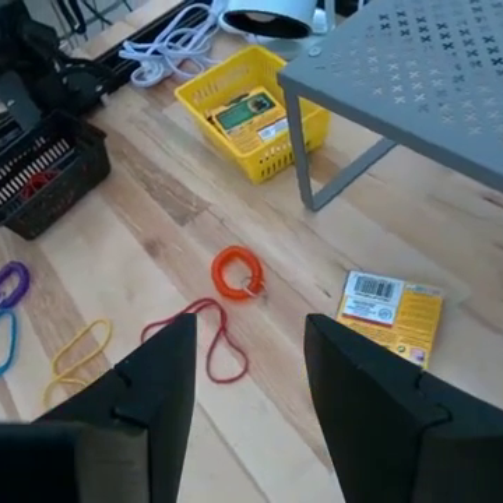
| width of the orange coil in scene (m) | 0.045 |
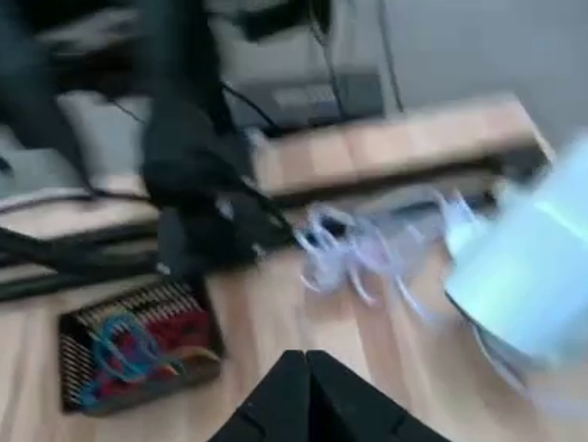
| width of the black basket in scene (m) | 0.162 |
